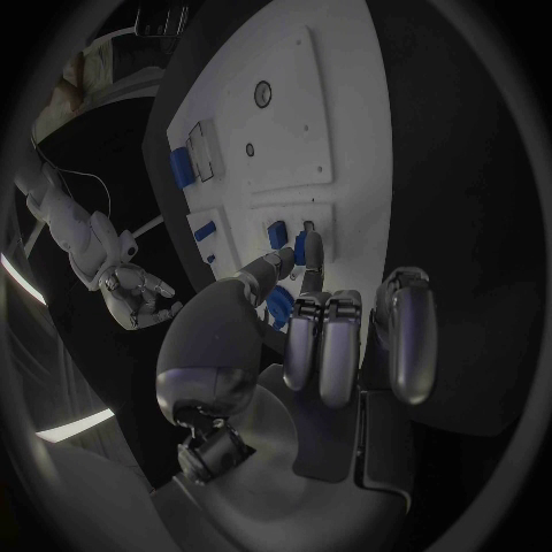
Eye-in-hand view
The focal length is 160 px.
Pixel column 376, row 155 appears at a camera distance of four inches.
Of pixel column 396, row 156 and pixel column 366, row 282, the more remote from the camera is pixel column 366, row 282.
In the real scene, pixel column 154, row 215 and pixel column 383, row 277 are separated by sixty-two inches, point to point.
